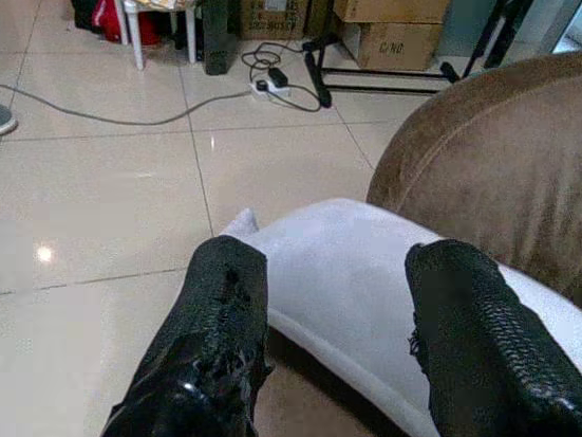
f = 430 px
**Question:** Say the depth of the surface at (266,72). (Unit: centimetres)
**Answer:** 172.3 centimetres

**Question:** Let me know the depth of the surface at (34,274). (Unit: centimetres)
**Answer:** 100.6 centimetres

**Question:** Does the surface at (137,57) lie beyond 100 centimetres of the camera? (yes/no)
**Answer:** yes

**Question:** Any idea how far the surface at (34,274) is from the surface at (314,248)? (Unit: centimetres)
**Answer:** 82.6 centimetres

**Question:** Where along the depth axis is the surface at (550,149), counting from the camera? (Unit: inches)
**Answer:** 20.7 inches

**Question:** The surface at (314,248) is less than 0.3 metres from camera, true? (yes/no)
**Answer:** no

